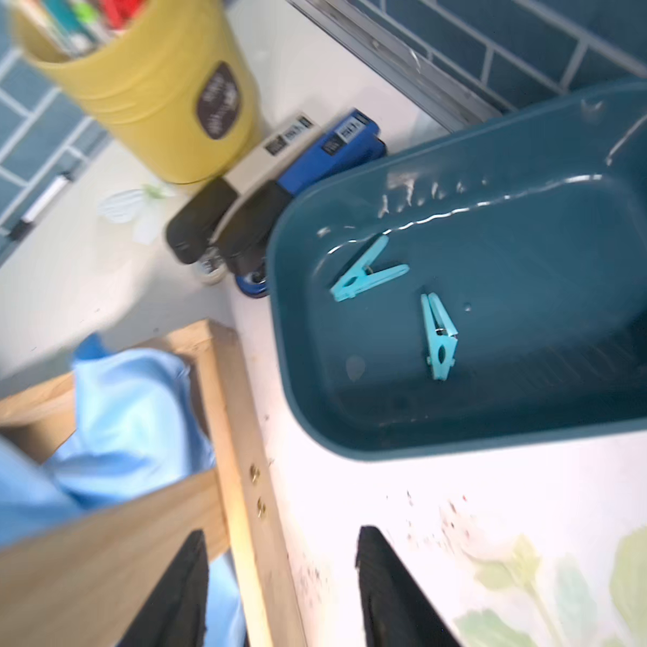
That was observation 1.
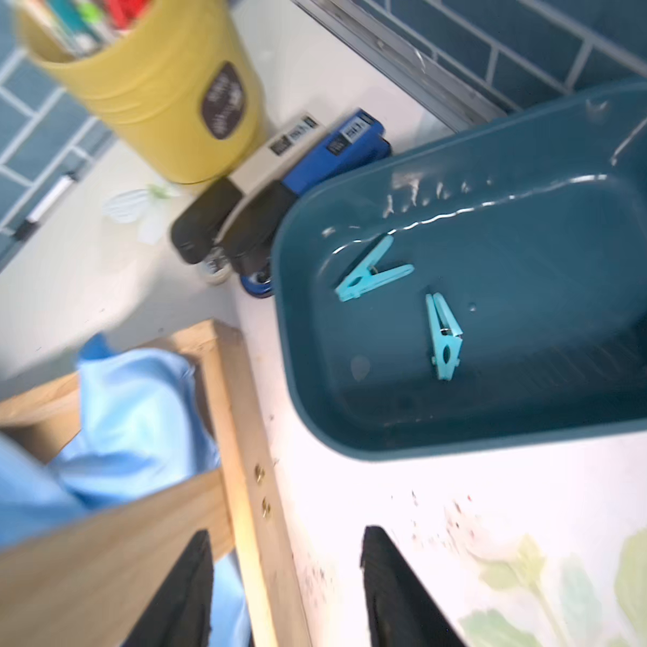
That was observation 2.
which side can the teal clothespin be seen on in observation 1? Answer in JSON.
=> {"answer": "right"}
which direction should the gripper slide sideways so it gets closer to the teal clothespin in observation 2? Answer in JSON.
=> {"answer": "right"}
